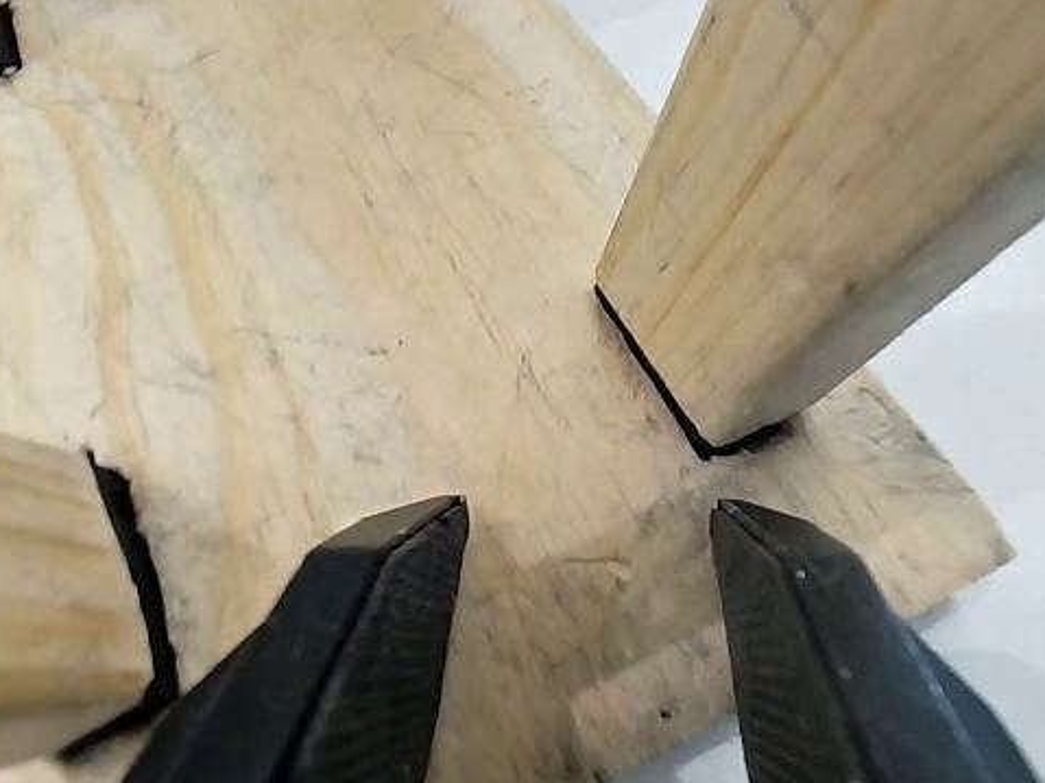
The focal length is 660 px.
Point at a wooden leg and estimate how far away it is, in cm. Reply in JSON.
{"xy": [25, 624], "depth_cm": 7.9}
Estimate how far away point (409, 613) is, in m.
0.074
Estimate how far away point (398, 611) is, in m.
0.071
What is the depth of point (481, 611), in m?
0.101
